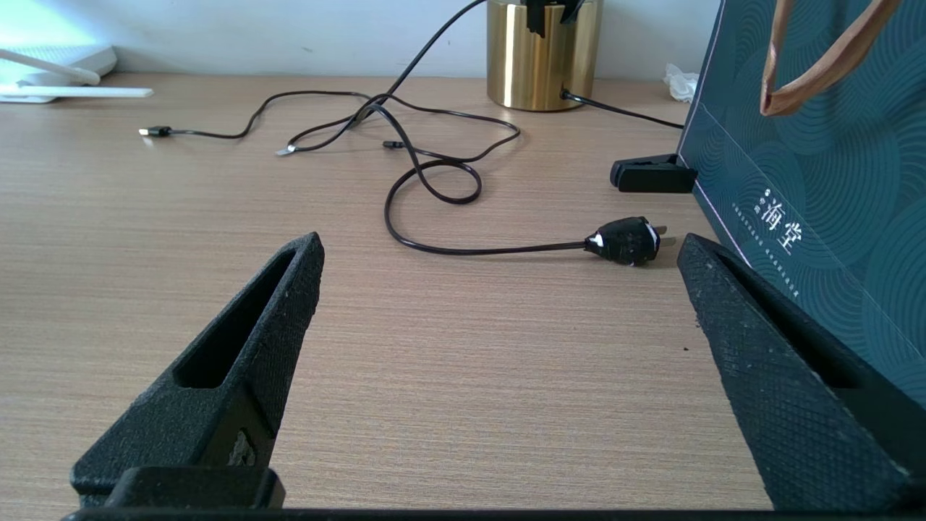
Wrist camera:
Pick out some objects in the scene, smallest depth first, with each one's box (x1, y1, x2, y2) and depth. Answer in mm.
1. dark teal gift bag: [679, 0, 926, 407], 224 mm
2. black power plug: [585, 216, 674, 266], 293 mm
3. black plastic clip: [611, 153, 697, 193], 361 mm
4. gold metal cylinder: [487, 0, 603, 111], 467 mm
5. crumpled white tissue: [663, 64, 700, 103], 498 mm
6. white wifi router: [0, 45, 152, 103], 518 mm

